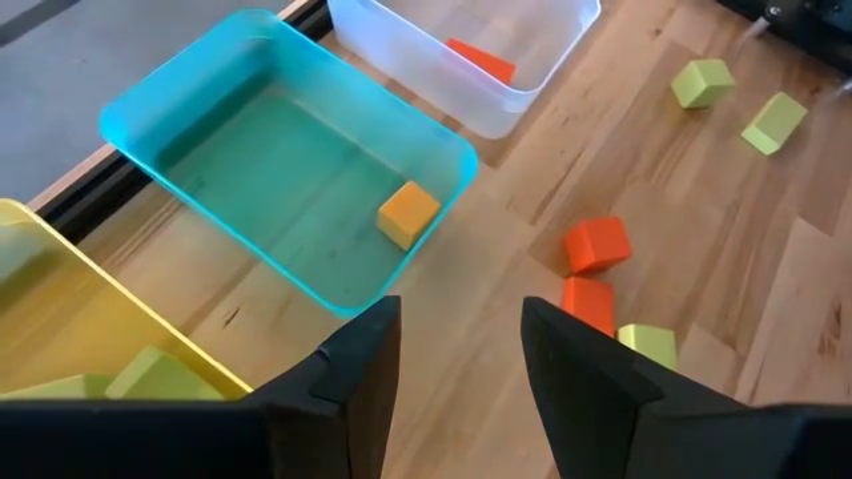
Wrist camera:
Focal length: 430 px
Could you tell me how far to the left or right the teal bin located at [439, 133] is from the fingers? Answer in a sentence.
Answer:
Compared with the fingertips, the teal bin sits off to the side by 0.4 centimetres left.
How far is the orange block from where the fingertips are? Answer in a sentence.
Answer:
From the fingertips, the distance to the orange block comes to 17.1 centimetres.
Advance the TCP 10 centimetres along its approach direction: would it remain short of the teal bin?
Answer:
Yes
